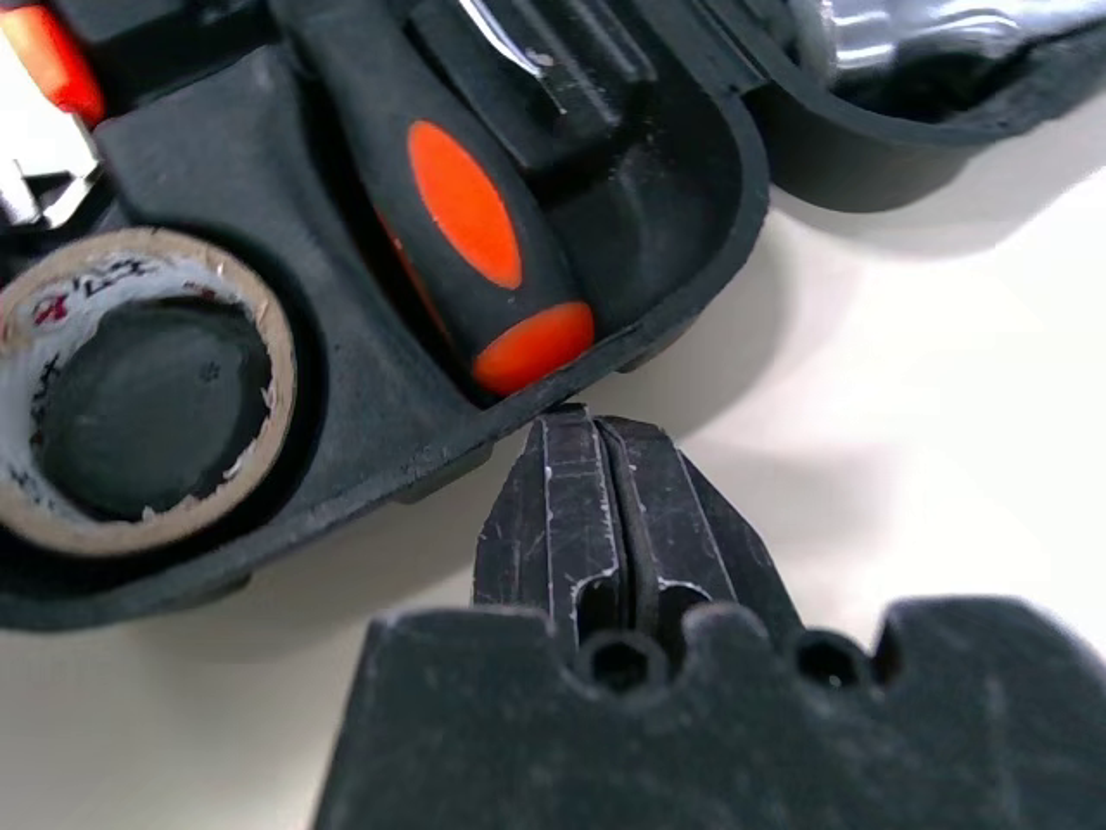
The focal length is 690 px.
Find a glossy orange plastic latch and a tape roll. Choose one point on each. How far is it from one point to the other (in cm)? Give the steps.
Glossy orange plastic latch: at (56, 64), depth: about 13.1 cm
Tape roll: at (101, 280), depth: about 11.5 cm
Difference in the image plane: about 5.0 cm
Depth difference = 13.1 - 11.5 = 1.6 cm
Straight-line distance = sqrt(difference in the image plane^2 + depth difference^2) = sqrt(5.0^2 + 1.6^2) = 5.2 cm
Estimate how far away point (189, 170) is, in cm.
12.2
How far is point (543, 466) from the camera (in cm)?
9.5
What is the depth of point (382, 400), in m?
0.107
